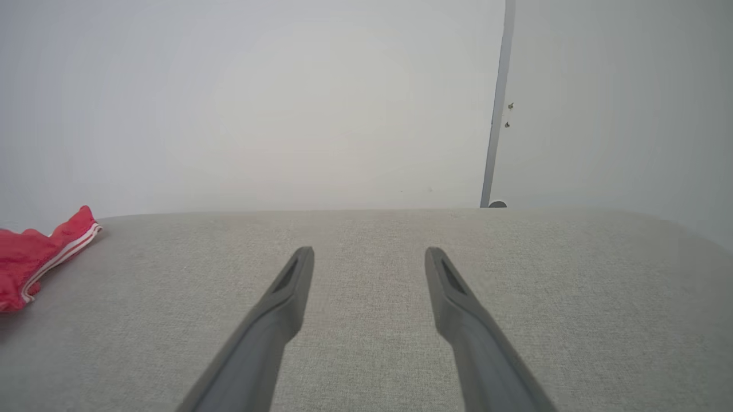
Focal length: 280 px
<question>ok so the surface at (181, 367) and the surface at (282, 61), which one is further away from the camera in this shot</question>
<answer>the surface at (282, 61)</answer>
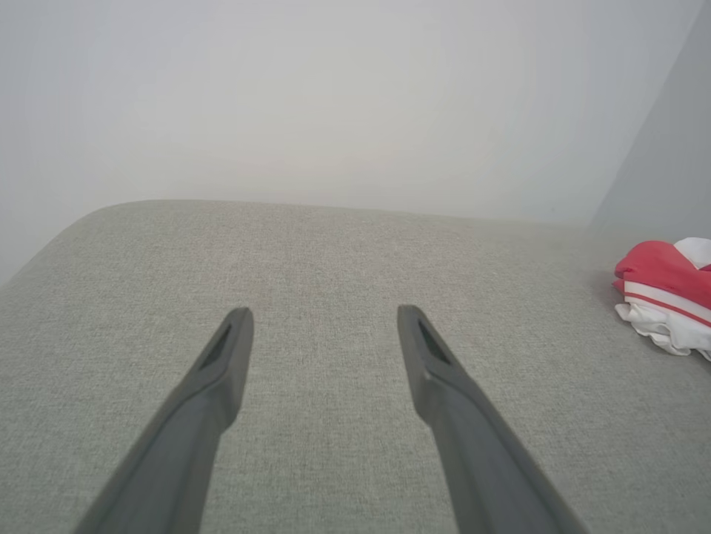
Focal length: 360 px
<question>ok so the surface at (41, 429) and the surface at (27, 211), which one is further away from the camera in this shot</question>
<answer>the surface at (27, 211)</answer>
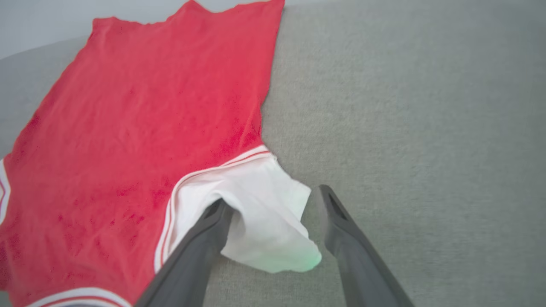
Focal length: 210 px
<question>ok so the surface at (98, 62) and the surface at (295, 54), which one is further away from the camera in this shot</question>
<answer>the surface at (98, 62)</answer>
